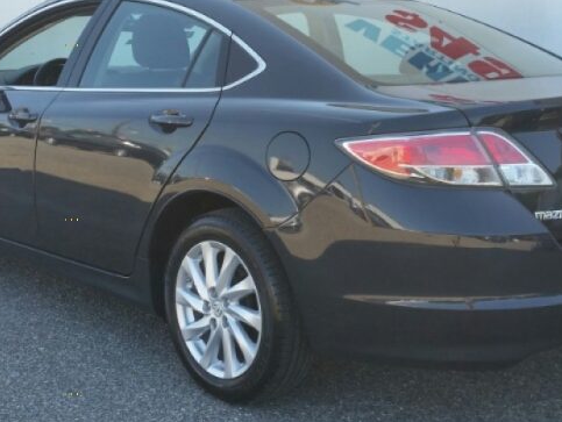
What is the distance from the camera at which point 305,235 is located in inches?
128

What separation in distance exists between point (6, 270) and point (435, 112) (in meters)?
3.19

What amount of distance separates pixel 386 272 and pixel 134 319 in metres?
1.91

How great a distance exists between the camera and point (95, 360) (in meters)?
4.16

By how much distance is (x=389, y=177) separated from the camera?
10.0ft

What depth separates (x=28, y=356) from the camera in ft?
13.8

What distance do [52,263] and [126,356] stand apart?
56 cm

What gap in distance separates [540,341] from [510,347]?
0.31 ft

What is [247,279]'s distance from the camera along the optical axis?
138 inches

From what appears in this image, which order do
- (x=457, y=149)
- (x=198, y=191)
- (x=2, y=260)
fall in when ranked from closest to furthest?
(x=457, y=149), (x=198, y=191), (x=2, y=260)

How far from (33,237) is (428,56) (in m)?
1.94

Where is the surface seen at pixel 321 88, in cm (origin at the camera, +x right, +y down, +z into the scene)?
(14, -41, 339)

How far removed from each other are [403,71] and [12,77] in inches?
91.1

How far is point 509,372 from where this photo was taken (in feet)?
13.3

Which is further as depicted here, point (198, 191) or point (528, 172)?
point (198, 191)

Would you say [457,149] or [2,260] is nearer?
[457,149]

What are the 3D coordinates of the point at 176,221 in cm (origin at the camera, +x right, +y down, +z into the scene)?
(-40, 4, 387)

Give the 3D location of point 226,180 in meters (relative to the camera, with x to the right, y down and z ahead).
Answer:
(-0.19, -0.10, 3.49)

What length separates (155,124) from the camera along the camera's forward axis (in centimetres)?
384

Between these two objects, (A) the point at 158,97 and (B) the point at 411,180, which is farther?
(A) the point at 158,97

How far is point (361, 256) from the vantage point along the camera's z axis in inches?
123

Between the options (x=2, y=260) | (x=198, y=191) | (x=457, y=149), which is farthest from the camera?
(x=2, y=260)

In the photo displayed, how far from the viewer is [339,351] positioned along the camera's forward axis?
10.7 feet
